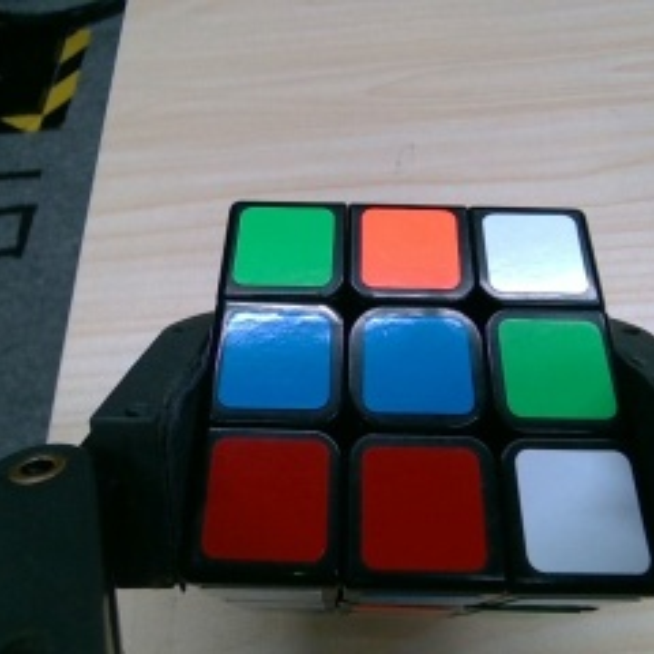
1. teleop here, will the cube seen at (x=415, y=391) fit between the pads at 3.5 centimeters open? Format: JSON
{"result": true}
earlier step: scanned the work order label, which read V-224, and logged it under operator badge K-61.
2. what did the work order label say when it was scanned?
the work order label read V-224.
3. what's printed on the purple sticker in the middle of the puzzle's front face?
the middle sticker is blue, not purple, and there's nothing printed on it.
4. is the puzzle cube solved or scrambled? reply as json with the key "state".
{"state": "scrambled"}
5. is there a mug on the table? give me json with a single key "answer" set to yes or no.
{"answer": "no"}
